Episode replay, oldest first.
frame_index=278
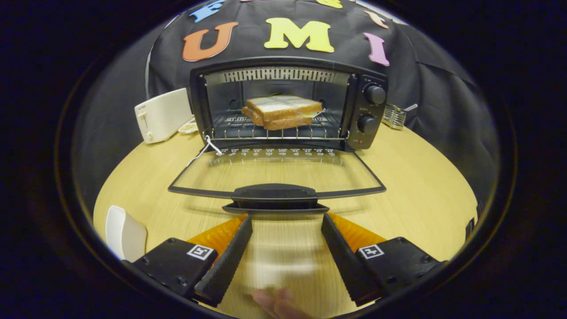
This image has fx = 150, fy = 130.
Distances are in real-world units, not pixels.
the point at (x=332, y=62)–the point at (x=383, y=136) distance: 12.5 inches
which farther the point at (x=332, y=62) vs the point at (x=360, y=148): The point at (x=360, y=148)
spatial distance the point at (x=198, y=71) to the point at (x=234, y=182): 8.1 inches
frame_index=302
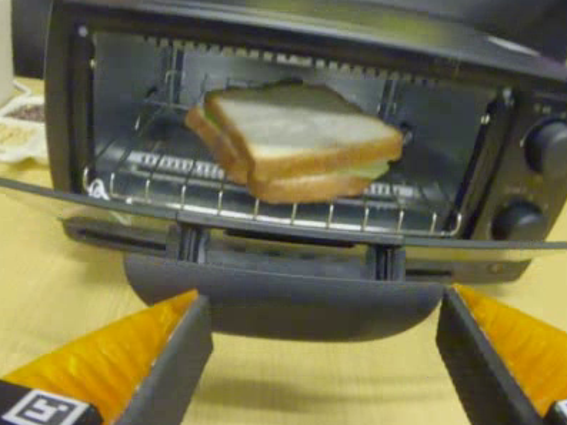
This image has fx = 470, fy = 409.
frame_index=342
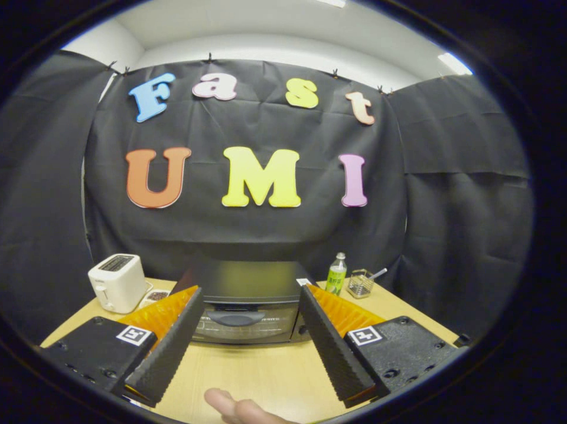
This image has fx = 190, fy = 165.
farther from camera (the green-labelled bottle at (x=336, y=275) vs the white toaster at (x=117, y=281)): The green-labelled bottle
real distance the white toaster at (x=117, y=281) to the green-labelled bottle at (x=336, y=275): 26.5 inches
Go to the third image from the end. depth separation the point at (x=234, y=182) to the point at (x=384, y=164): 1.6 inches
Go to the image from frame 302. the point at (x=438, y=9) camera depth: 25.7 inches
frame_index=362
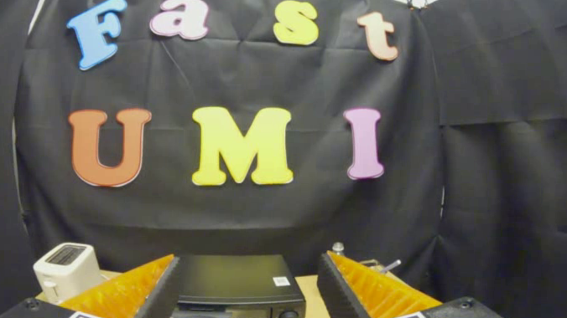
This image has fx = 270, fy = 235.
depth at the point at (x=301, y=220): 37.3 inches
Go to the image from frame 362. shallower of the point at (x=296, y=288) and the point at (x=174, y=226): The point at (x=296, y=288)
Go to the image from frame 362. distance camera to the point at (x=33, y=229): 27.8 inches
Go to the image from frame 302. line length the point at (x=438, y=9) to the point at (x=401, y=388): 26.0 inches
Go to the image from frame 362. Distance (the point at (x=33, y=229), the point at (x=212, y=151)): 32.9 inches
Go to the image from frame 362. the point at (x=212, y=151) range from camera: 36.1 inches
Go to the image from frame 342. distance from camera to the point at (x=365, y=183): 37.7 inches
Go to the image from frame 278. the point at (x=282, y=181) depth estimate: 8.2 inches
